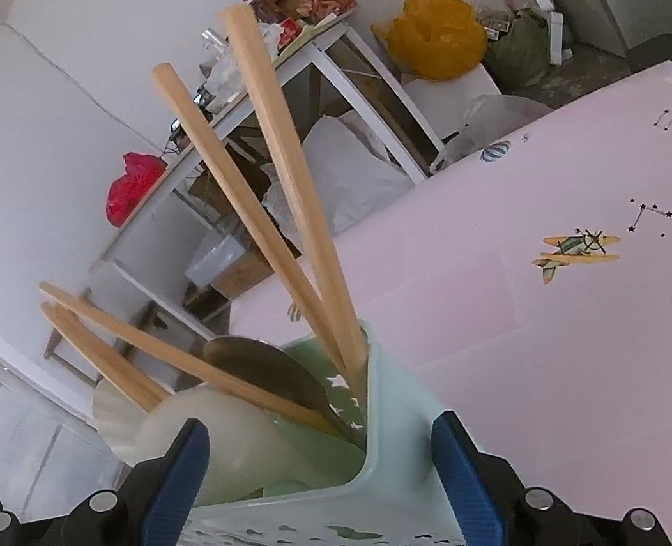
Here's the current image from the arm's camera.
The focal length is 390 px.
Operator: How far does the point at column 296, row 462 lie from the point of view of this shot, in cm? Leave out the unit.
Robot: 12.7
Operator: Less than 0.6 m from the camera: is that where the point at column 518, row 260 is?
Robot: Yes
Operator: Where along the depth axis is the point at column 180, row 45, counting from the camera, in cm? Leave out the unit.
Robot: 188.5
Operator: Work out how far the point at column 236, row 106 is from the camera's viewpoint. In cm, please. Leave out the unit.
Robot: 85.8
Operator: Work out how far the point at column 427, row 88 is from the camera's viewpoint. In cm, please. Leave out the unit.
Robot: 148.9
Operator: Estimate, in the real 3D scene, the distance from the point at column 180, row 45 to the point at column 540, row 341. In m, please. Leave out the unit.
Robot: 2.391
